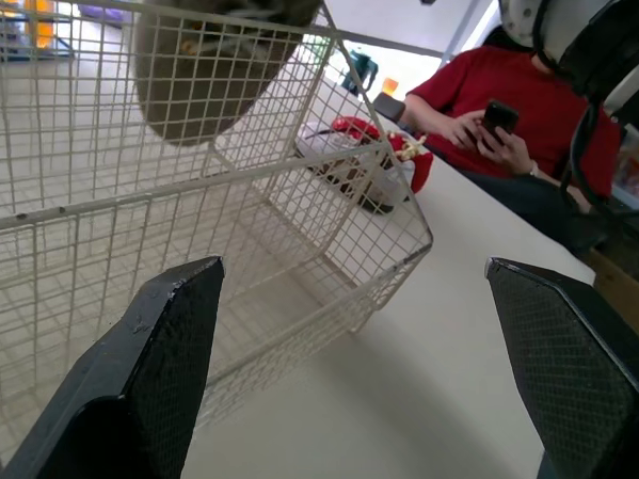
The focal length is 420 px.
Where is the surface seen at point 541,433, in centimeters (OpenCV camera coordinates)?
(4.0, 3.5, 7.6)

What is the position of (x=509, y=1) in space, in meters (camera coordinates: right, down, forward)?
(0.131, -0.164, 0.286)

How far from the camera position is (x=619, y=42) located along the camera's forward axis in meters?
0.253

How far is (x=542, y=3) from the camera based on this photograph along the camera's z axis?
27.3 centimetres

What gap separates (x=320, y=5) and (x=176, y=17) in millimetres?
90

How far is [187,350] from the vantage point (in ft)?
0.249

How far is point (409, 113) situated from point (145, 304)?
1.268 meters

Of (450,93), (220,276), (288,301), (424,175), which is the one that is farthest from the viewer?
(450,93)

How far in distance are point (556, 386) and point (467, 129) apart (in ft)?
3.405

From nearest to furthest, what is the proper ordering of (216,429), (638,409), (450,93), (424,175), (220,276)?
(638,409) → (220,276) → (216,429) → (424,175) → (450,93)

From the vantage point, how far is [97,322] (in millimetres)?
256

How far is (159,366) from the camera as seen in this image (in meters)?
0.064

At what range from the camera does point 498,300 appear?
3.78 inches

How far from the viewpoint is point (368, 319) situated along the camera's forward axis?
363 mm

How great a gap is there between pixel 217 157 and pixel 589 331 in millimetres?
379

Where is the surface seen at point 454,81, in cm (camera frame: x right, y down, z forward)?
(40.2, -46.9, 124.2)

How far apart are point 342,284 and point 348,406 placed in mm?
119

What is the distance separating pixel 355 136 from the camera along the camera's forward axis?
0.540 m

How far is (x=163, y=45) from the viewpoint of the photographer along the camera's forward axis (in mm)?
233

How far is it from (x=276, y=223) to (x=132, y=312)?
33.5 centimetres

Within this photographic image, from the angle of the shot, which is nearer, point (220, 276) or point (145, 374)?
point (145, 374)

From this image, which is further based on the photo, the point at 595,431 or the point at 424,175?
the point at 424,175

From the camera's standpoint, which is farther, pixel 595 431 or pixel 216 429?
pixel 216 429
